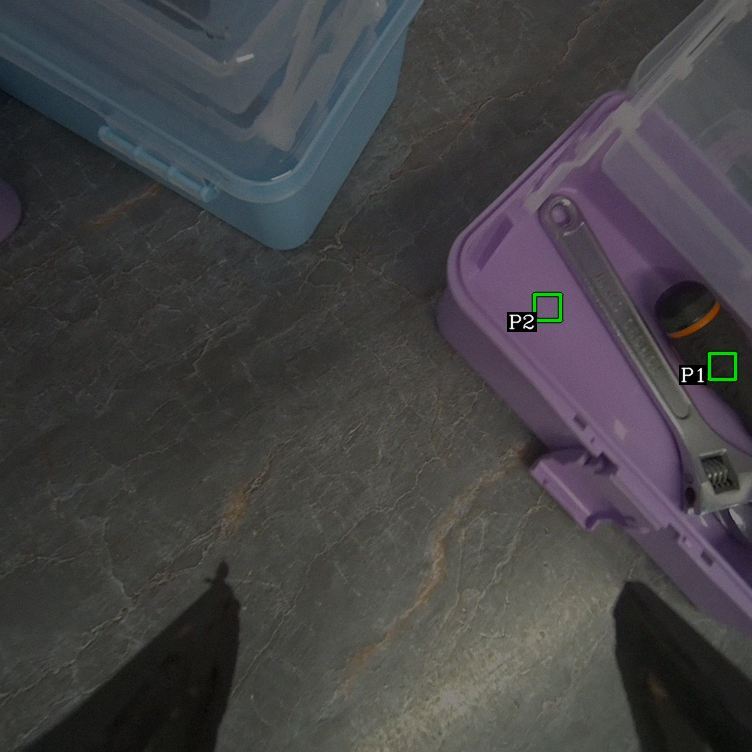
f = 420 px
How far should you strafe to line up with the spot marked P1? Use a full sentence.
Taken left-right from the claw, the spot marked P1 is located 7.2 inches to the right.
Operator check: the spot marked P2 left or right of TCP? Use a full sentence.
Relative to my fingers, the spot marked P2 is on my right.
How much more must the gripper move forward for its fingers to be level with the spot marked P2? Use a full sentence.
The approach depth from the fingertips to the spot marked P2 is about 7.8 inches.
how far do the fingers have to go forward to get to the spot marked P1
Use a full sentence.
For the fingertips to be even with the spot marked P1, the arm must advance 6.5 inches.
